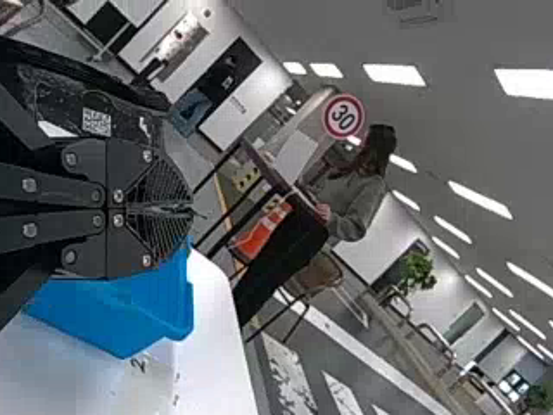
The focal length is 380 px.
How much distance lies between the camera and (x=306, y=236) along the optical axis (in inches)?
77.89

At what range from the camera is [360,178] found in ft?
6.82

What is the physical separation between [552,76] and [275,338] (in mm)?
2668

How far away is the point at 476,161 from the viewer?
14.325 ft

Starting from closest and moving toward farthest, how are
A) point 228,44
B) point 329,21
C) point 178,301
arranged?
point 178,301 < point 329,21 < point 228,44

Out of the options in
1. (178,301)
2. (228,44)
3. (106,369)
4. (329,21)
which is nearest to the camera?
(106,369)

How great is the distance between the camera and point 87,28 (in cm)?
612.5

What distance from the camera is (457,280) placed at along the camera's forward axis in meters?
8.66

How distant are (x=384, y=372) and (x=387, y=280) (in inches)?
141.55

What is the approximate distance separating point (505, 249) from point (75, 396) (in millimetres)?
7111

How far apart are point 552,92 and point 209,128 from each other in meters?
5.78

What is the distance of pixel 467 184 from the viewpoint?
5189 millimetres

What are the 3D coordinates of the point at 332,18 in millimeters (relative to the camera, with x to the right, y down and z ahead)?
(674, -2260, 4407)

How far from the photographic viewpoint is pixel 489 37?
2508 mm

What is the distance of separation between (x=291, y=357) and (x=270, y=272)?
3.597 feet

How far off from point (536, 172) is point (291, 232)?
282.6 cm

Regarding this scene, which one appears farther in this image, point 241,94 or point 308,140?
point 241,94

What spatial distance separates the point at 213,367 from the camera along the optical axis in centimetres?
54.7

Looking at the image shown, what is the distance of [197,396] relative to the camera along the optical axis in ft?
1.53

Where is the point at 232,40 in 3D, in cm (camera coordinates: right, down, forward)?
(-80.8, -311.4, 706.5)

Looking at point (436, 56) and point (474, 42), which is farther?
point (436, 56)

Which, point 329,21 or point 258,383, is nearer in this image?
point 258,383

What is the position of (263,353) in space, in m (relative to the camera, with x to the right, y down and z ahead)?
(-0.081, 0.975, 2.519)
